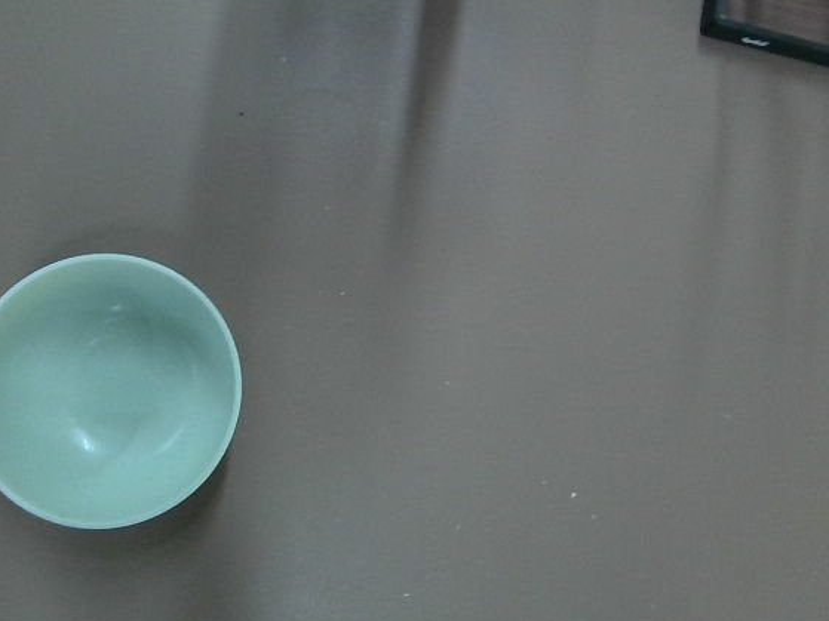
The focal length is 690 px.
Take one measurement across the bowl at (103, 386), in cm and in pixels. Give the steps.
Actual size: about 13.5 cm
Edges: (100, 254), (100, 528)
Apparent size = 528 - 254 = 274 px
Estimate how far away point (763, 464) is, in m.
0.424
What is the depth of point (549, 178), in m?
0.429
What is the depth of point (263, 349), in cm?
40.3
